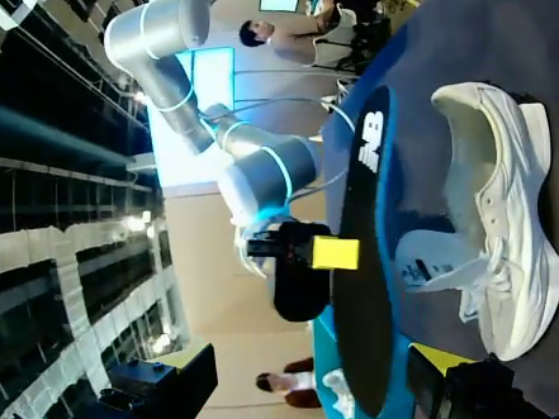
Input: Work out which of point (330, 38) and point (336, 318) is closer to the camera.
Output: Point (336, 318) is in front.
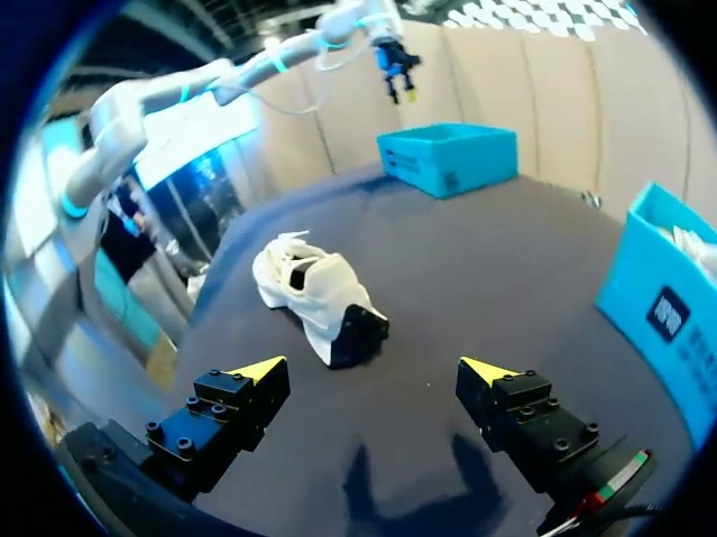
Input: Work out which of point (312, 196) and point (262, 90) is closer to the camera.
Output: Point (312, 196) is in front.
